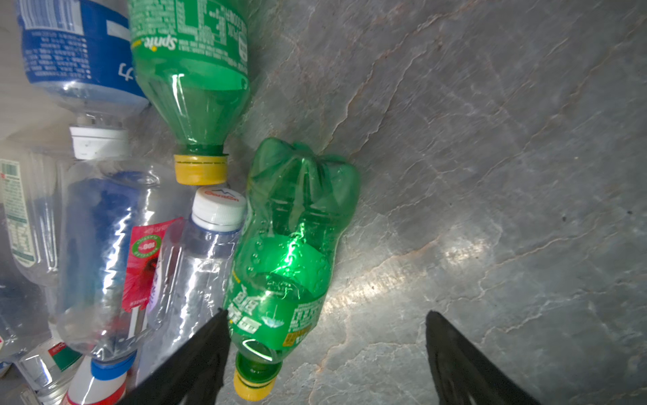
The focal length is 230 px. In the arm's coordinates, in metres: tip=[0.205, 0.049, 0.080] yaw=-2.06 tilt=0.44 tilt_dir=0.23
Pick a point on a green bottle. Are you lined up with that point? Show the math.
Green bottle: pixel (277, 242)
Spot straight below the gripper: (354, 256)
Gap right in the picture ≈ -0.029 m
Gap up in the picture ≈ 0.025 m
Picture right, in the arm's axes = (cos(yaw), sin(yaw)) = (cos(-2.06), sin(-2.06)) = (-0.470, -0.883)
Picture up, in the arm's axes = (-sin(yaw), cos(yaw)) = (0.883, -0.470)
Move = gap right * picture right + gap up * picture up = -0.029 * (-0.470, -0.883) + 0.025 * (0.883, -0.470) = (0.036, 0.014) m
New position = tip + move = (0.205, 0.049) + (0.036, 0.014) = (0.241, 0.063) m
Distance to move = sqrt(0.036^2 + 0.014^2) = 0.039 m
Lined up (within 0.02 m)? 0.039 >= 0.02, so no
